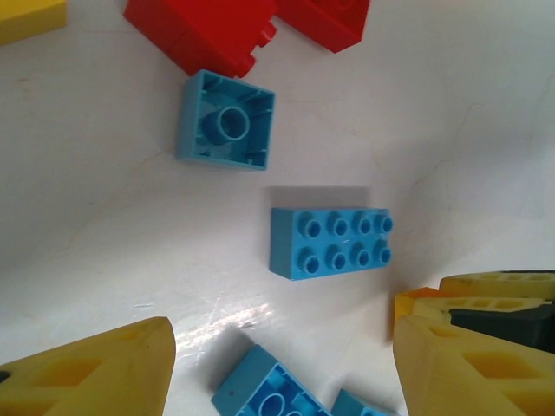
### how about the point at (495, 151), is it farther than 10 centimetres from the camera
Yes

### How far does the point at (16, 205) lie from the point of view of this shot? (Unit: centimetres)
11.2 centimetres

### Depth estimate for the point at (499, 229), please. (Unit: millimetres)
289 millimetres

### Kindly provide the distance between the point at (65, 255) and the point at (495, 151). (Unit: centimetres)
30.5 centimetres

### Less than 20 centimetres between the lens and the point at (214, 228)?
Yes

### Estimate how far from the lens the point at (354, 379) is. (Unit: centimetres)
20.4 centimetres

